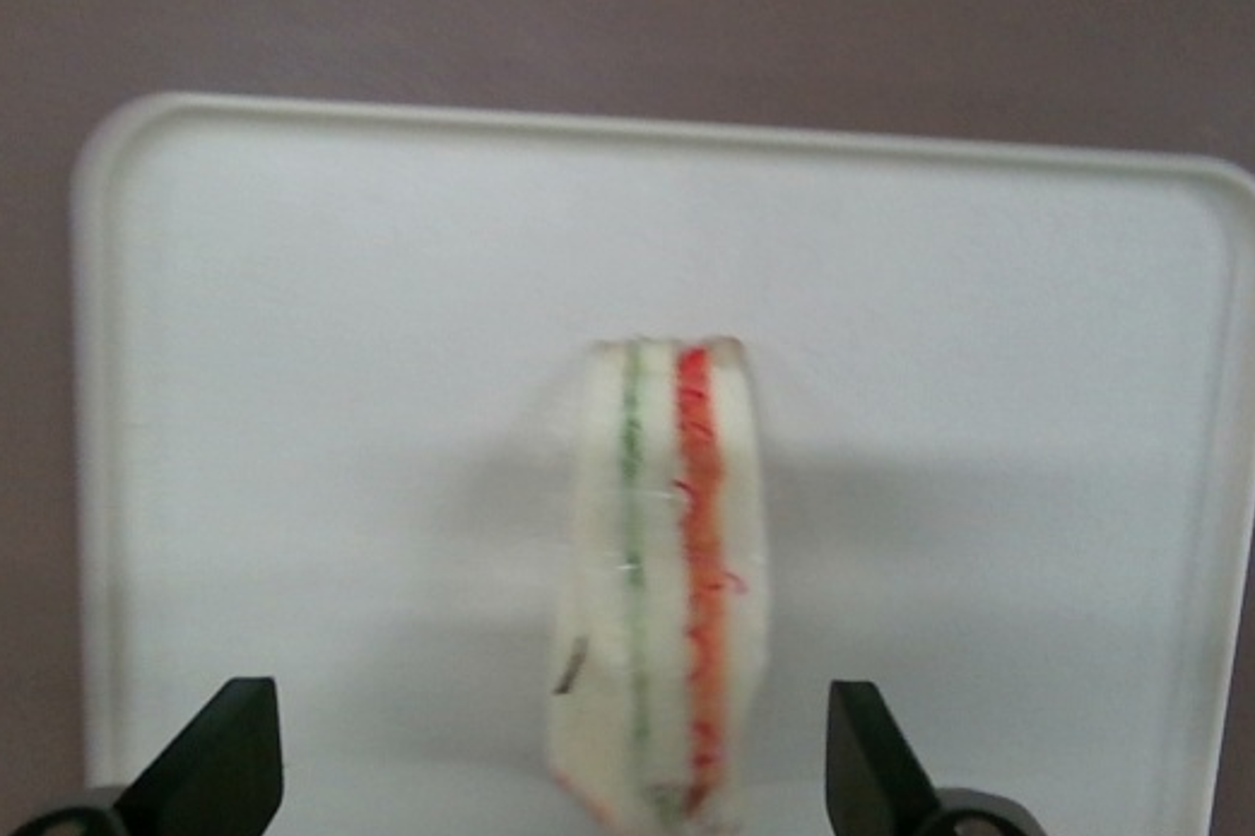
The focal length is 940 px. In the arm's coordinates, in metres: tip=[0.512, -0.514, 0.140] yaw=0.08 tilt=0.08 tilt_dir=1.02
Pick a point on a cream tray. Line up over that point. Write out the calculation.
Cream tray: pixel (311, 408)
Where the gripper would land: (569, 543)
Gap right in the image ~ -0.081 m
Gap up in the image ~ 0.036 m
Image right, in the arm's axes = (cos(yaw), sin(yaw)) = (cos(0.08), sin(0.08)) = (0.997, 0.080)
Image up, in the arm's axes = (-sin(yaw), cos(yaw)) = (-0.080, 0.997)
Move = gap right * image right + gap up * image up = -0.081 * (0.997, 0.080) + 0.036 * (-0.080, 0.997) = (-0.084, 0.029) m
New position = tip + move = (0.512, -0.514) + (-0.084, 0.029) = (0.428, -0.485) m
Distance to move = sqrt((-0.084)**2 + 0.029**2) = 0.089 m
Already lined up (within 0.02 m)? 0.089 >= 0.02, so no
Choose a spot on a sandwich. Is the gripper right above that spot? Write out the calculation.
Sandwich: pixel (658, 601)
Where the gripper would land: (569, 543)
Gap right in the image ~ 0.023 m
Gap up in the image ~ -0.011 m
Image right, in the arm's axes = (cos(yaw), sin(yaw)) = (cos(0.08), sin(0.08)) = (0.997, 0.080)
Image up, in the arm's axes = (-sin(yaw), cos(yaw)) = (-0.080, 0.997)
Move = gap right * image right + gap up * image up = 0.023 * (0.997, 0.080) + (-0.011) * (-0.080, 0.997) = (0.024, -0.009) m
New position = tip + move = (0.512, -0.514) + (0.024, -0.009) = (0.536, -0.523) m
Distance to move = sqrt(0.024**2 + (-0.009)**2) = 0.026 m
Lined up (within 0.02 m)? 0.026 >= 0.02, so no
